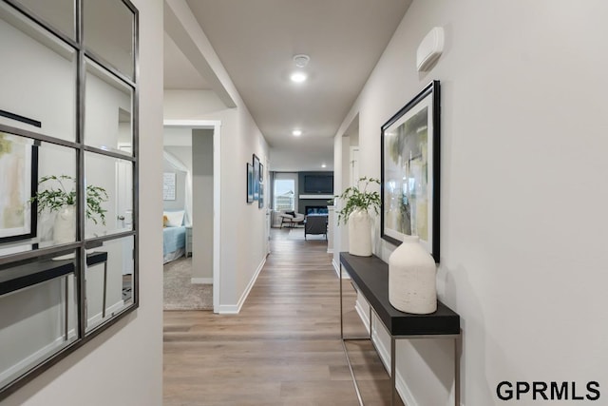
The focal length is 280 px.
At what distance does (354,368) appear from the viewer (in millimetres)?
2127

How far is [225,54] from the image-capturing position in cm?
234

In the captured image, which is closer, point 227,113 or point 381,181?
point 381,181

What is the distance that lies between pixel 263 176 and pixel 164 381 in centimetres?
403

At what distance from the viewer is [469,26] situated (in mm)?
1124

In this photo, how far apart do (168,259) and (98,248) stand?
484cm

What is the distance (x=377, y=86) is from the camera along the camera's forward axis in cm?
245

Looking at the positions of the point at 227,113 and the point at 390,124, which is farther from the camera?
the point at 227,113

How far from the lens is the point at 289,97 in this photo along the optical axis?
3.31 metres

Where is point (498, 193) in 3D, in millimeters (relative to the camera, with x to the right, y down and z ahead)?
(666, -33, 970)

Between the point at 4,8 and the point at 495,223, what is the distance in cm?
150

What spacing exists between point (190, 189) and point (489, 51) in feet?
22.6

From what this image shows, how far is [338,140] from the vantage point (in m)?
4.89

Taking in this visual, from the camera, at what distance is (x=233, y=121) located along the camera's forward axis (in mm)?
3166

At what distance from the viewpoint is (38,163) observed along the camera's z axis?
0.74 meters

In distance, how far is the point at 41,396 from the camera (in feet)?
2.52

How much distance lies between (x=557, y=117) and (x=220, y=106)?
118 inches

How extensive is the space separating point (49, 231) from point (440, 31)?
5.52 ft

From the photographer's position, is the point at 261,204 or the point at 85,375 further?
the point at 261,204

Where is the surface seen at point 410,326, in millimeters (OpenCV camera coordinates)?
(431, 498, 1141)

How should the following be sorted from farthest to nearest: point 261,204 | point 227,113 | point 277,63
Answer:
1. point 261,204
2. point 227,113
3. point 277,63

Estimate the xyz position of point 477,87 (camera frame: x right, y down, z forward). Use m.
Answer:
(0.66, -0.44, 1.08)

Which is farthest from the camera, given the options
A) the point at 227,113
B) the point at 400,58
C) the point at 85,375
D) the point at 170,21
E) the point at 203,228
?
the point at 203,228
